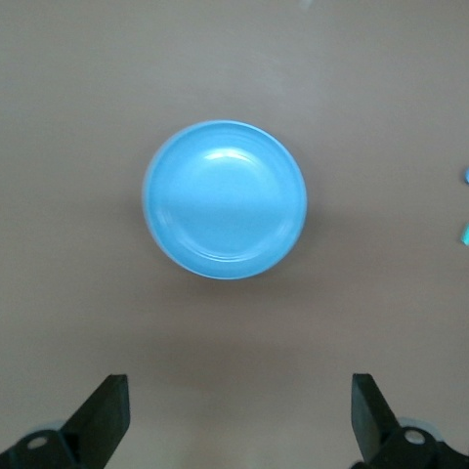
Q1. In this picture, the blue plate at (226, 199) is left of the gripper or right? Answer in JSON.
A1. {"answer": "left"}

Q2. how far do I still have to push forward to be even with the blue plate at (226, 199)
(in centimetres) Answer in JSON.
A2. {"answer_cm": 32.5}

